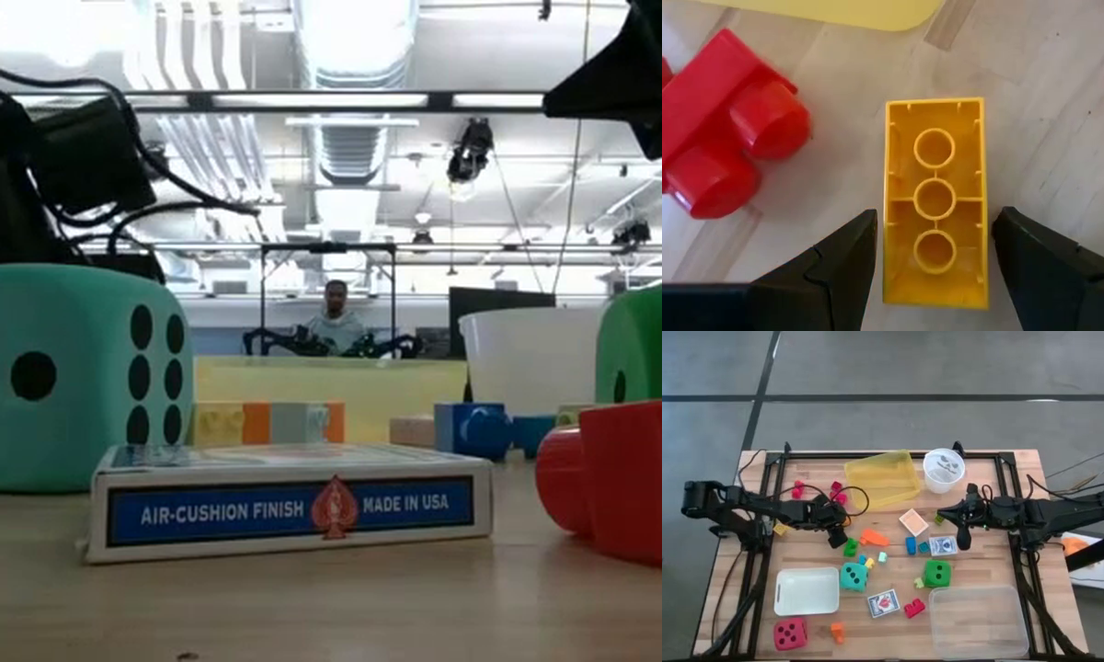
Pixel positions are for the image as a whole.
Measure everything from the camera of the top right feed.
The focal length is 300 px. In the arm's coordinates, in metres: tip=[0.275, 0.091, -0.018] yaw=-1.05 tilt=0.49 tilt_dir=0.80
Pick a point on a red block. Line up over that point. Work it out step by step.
Red block: pixel (709, 138)
Spot straight below the gripper: (936, 219)
Error right in the picture: about -0.076 m
Error up in the picture: about 0.028 m
Picture right, in the arm's axes = (cos(yaw), sin(yaw)) = (cos(-1.05), sin(-1.05)) = (0.498, -0.867)
Picture up, in the arm's axes = (-sin(yaw), cos(yaw)) = (0.867, 0.498)
Move = error right * picture right + error up * picture up = -0.076 * (0.498, -0.867) + 0.028 * (0.867, 0.498) = (-0.014, 0.080) m
New position = tip + move = (0.275, 0.091) + (-0.014, 0.080) = (0.261, 0.171) m
Distance to move = sqrt((-0.014)^2 + 0.080^2) = 0.081 m
Already lined up (within 0.02 m)? 0.081 >= 0.02, so no
